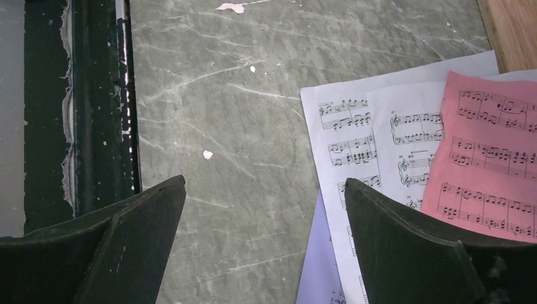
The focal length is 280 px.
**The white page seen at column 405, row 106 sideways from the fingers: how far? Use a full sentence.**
Relative to the jaws, the side-to-side position of the white page seen at column 405, row 106 is 5.6 inches right.

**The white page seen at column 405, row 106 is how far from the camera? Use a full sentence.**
The camera is separated from the white page seen at column 405, row 106 by 11.2 inches.

